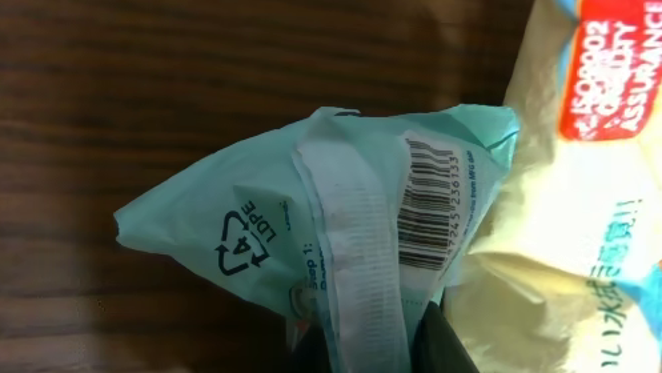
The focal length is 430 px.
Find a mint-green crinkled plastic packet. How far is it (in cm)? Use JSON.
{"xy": [323, 216], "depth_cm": 7.1}
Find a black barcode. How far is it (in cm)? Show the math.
Position in the image: (426, 201)
Edge pixels: (420, 267), (433, 147)
Apparent size = √((433 - 420)² + (267 - 147)²) = 121 px
Physical size ≈ 2.2 cm
Distance = focal length × physical size / apparent size = 430 × 2.2 / 121 = 7.8 cm
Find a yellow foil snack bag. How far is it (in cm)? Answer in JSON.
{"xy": [649, 95], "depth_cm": 8.8}
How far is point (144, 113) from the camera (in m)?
0.098
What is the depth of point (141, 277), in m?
0.100
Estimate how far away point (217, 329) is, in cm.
10.5
